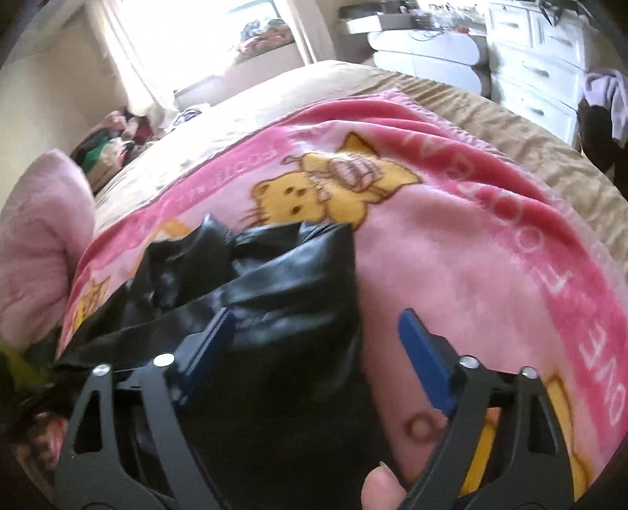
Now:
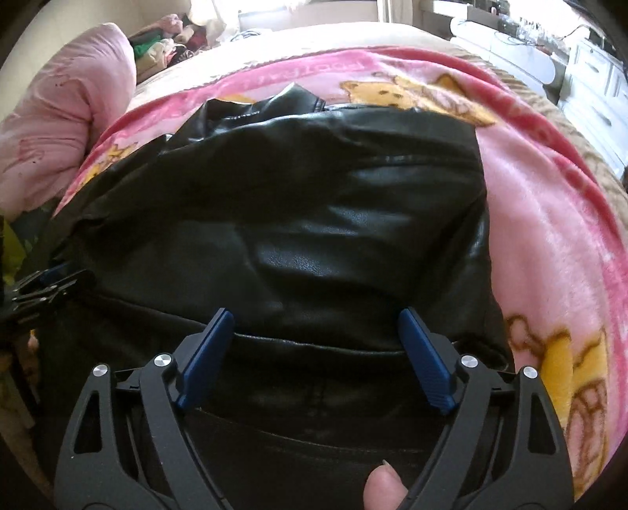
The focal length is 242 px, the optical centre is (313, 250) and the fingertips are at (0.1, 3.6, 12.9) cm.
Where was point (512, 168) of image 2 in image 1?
[421, 243]
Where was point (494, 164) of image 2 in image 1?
[399, 248]
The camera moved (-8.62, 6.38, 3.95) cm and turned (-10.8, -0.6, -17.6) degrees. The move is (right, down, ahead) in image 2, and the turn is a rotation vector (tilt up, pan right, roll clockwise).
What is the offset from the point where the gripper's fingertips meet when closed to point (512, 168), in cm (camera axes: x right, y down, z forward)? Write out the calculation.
Same point in image 1: (421, 243)
Lens distortion: too large to triangulate
Depth by eye ≈ 16.0 cm
Right of the camera ≈ 18.7 cm
Down from the camera ≈ -7.7 cm
Offset = (right, down, depth) − fingertips = (18.7, -7.7, 16.0) − (0.1, 3.6, 12.9) = (18.6, -11.3, 3.1) cm
Between the fingers? no
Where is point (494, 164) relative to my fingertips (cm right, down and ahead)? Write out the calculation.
Same point in image 1: (399, 248)
Lens distortion: too large to triangulate
Depth by eye ≈ 16.6 cm
Right of the camera ≈ 16.7 cm
Down from the camera ≈ -7.9 cm
Offset = (right, down, depth) − fingertips = (16.7, -7.9, 16.6) − (0.1, 3.6, 12.9) = (16.6, -11.5, 3.7) cm
Between the fingers? no
